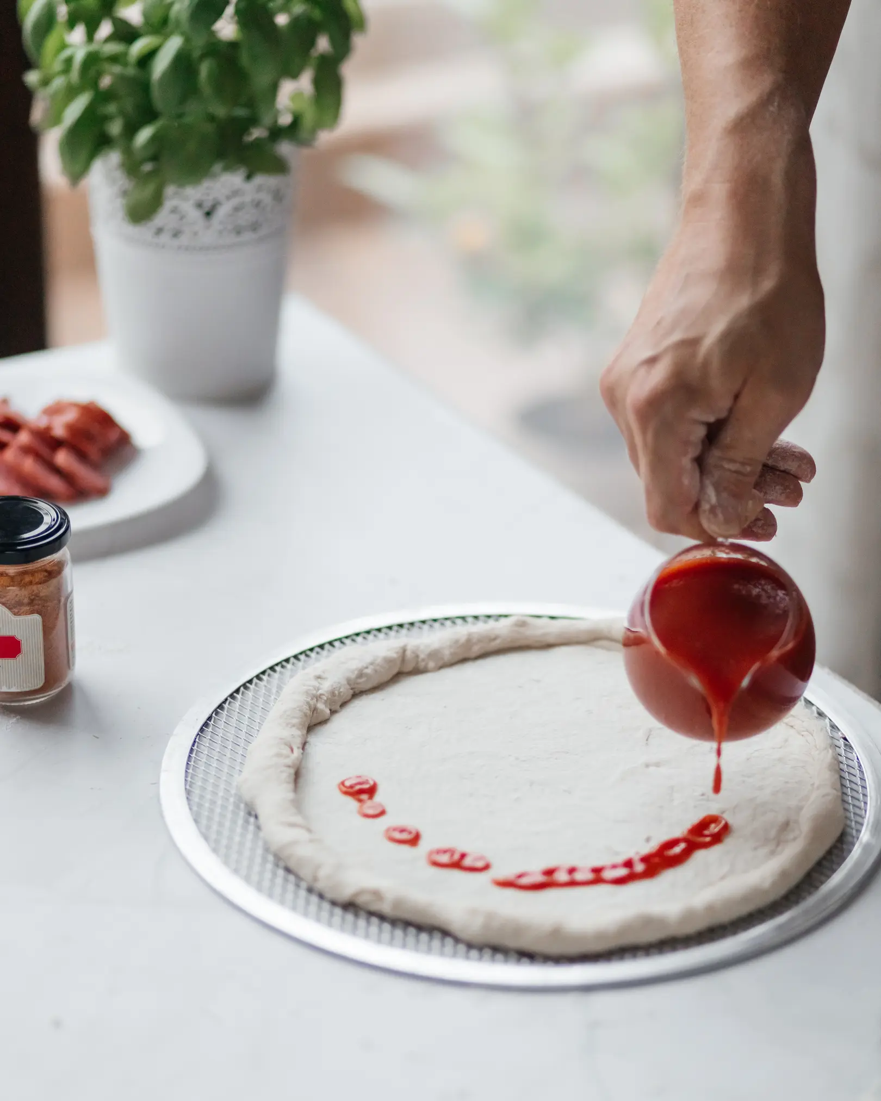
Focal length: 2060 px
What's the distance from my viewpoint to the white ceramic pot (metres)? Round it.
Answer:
Maybe 1.29 meters.
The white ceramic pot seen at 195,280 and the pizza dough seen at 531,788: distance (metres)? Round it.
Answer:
Close to 0.50 meters.
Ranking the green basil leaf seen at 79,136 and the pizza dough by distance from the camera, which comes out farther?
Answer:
The green basil leaf is farther.
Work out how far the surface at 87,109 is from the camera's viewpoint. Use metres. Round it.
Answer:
About 1.22 meters.
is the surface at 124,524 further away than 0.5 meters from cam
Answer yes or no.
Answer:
Yes
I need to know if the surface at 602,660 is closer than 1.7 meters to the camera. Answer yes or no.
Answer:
Yes
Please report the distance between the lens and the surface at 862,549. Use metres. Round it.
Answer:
About 1.19 meters.
